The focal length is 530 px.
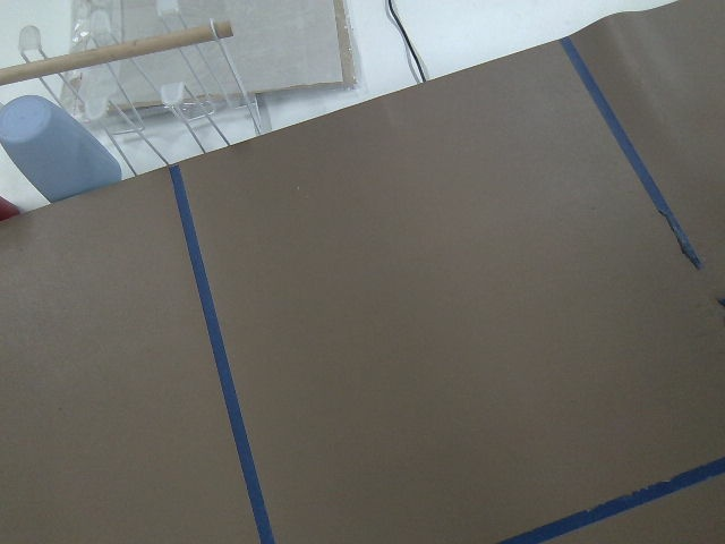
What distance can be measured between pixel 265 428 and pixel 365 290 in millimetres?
140

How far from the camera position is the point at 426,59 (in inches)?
25.22

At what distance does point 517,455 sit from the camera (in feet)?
1.34

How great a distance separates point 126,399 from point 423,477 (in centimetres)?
25.0

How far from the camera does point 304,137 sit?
0.50m

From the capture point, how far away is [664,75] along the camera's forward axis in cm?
50.2

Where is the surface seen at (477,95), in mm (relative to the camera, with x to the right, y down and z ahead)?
(110, -172, 506)

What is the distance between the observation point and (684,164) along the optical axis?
0.47 m

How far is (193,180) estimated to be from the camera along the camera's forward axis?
0.50 metres

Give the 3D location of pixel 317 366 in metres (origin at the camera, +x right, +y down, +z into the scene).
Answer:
(-0.038, 0.076, 0.437)

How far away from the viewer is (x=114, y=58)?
45.2 cm

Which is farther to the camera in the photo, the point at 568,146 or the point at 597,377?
the point at 568,146

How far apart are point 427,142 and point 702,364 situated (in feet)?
0.98

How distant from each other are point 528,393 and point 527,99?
0.905 ft

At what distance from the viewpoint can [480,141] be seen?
492mm

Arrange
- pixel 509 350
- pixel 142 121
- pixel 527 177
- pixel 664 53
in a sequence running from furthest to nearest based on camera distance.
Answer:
pixel 142 121
pixel 664 53
pixel 527 177
pixel 509 350

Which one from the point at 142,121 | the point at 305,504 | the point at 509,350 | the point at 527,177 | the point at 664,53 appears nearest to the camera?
the point at 305,504

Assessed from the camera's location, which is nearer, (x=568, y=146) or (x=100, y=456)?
(x=100, y=456)

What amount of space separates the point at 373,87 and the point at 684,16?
0.33 metres

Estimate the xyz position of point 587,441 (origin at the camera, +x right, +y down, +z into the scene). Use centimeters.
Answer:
(17.3, 12.9, 40.7)

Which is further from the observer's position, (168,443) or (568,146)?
(568,146)

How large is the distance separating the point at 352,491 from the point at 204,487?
116 millimetres

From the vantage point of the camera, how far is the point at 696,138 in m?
0.48
